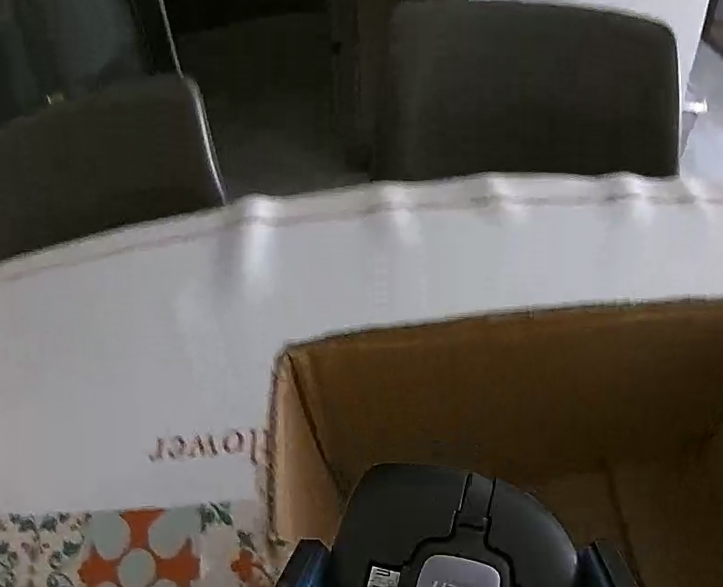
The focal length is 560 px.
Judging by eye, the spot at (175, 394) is 15.6in from the camera.
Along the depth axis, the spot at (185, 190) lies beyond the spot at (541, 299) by 6.0in.
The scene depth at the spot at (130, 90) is 21.1in.
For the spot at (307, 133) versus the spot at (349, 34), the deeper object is the spot at (307, 133).
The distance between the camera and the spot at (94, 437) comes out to 14.9in.
